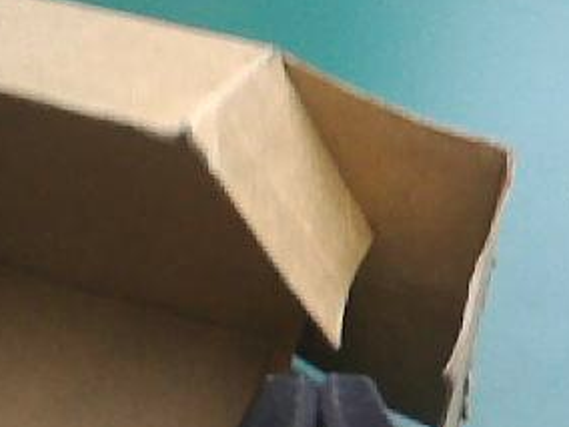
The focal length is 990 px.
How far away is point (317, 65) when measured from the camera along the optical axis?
0.66 m

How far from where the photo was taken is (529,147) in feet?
2.00

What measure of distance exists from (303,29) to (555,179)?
20.8 cm

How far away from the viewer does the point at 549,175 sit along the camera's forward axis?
59.2cm

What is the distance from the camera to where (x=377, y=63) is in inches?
26.05

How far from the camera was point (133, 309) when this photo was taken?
513 millimetres

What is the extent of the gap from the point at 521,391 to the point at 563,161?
0.16 m

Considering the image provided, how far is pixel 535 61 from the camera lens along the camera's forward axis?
658mm

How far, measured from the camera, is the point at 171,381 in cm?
48.8

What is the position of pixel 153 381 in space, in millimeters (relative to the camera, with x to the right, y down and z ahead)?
(-64, 82, 488)

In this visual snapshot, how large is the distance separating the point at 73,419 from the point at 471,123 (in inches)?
11.98

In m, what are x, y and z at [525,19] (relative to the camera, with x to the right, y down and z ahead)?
(0.169, -0.136, 0.687)

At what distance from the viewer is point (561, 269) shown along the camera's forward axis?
21.58 inches

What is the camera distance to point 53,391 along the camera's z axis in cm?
48.9

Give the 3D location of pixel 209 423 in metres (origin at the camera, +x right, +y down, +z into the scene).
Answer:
(-0.036, 0.100, 0.474)
